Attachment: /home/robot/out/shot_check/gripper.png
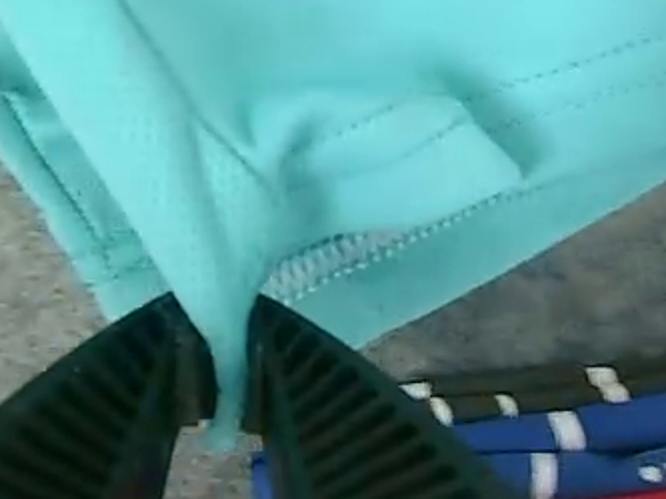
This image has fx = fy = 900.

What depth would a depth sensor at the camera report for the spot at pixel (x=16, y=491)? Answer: about 89 mm
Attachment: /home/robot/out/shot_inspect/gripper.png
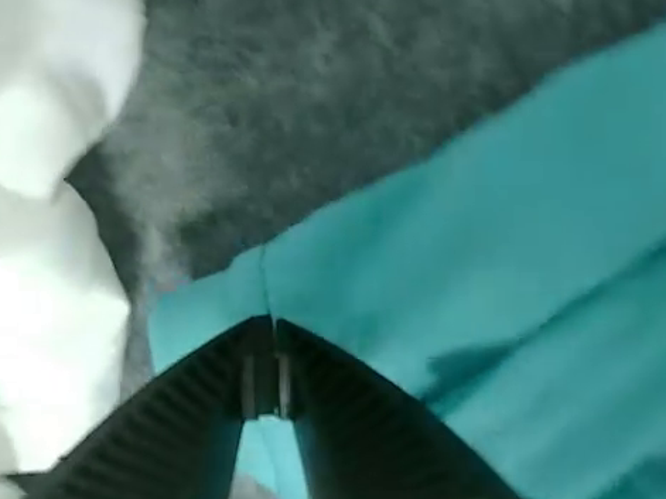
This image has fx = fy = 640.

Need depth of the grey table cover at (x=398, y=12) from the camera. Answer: about 131 mm
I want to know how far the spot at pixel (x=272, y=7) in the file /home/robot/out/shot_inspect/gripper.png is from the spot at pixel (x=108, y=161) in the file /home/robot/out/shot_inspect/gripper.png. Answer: about 50 mm
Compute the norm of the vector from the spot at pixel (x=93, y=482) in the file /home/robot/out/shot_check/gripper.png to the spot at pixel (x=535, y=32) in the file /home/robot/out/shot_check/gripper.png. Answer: about 107 mm
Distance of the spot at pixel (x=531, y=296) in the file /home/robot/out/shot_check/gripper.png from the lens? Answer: about 198 mm
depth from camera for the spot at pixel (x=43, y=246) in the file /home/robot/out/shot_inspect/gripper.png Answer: about 118 mm
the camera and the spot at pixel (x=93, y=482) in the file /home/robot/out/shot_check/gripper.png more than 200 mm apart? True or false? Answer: false
